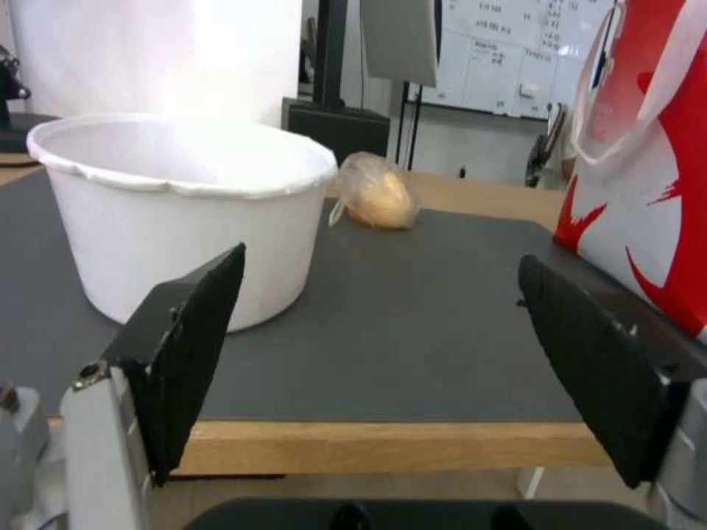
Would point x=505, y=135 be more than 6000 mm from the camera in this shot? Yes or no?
No.
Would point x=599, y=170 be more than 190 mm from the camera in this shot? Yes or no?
Yes.
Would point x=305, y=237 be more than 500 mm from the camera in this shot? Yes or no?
No.
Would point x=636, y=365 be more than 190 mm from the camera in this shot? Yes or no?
No.
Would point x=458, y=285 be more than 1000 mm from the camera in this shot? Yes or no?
No.
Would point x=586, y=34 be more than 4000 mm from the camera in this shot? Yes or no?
No.
